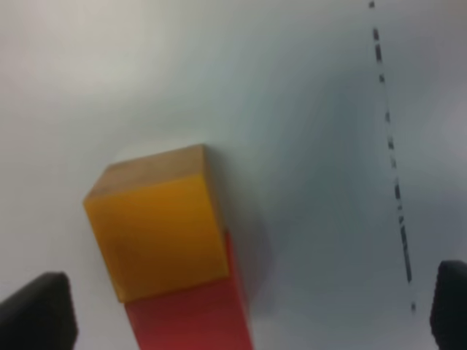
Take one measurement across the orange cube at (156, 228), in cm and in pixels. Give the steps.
Real size ≈ 5.5 cm
Edge pixels: (139, 158), (172, 291)
Size in pixels = √((172 - 139)² + (291 - 158)²) = 137 px
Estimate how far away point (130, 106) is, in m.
0.180
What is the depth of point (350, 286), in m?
0.212
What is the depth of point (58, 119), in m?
0.178
